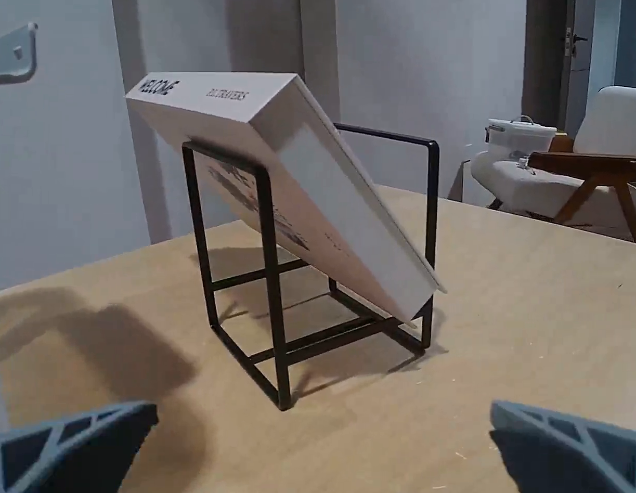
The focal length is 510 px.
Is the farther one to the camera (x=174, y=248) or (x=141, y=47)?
(x=141, y=47)

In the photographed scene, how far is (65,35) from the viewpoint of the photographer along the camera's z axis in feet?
3.846

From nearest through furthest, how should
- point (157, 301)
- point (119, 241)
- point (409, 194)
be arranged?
1. point (157, 301)
2. point (409, 194)
3. point (119, 241)

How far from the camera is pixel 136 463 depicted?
25.6 cm

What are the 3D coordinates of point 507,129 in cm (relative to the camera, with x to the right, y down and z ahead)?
(89.9, -56.4, 236.2)

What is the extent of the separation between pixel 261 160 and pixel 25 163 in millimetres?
1170

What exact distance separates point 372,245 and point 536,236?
338 millimetres

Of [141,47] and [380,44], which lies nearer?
[141,47]

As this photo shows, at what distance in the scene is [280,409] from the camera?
0.291 m

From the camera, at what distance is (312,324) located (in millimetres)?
384

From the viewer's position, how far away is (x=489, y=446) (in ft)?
0.834

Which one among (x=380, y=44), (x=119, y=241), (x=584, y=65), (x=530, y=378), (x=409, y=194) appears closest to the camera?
(x=530, y=378)

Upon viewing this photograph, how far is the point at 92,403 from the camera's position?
0.304 meters

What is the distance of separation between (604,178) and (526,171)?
32.3cm

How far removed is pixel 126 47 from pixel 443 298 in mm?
1395

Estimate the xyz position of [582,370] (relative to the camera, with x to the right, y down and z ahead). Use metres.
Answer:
(0.171, 0.079, 0.310)

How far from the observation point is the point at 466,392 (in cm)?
29.9

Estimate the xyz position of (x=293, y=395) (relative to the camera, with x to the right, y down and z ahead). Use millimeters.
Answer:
(-15, 91, 305)

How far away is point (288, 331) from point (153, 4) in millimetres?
1441

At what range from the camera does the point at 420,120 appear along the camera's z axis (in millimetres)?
2173

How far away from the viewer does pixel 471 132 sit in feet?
8.344

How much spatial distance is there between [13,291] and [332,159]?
0.382 m

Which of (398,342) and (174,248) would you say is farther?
(174,248)
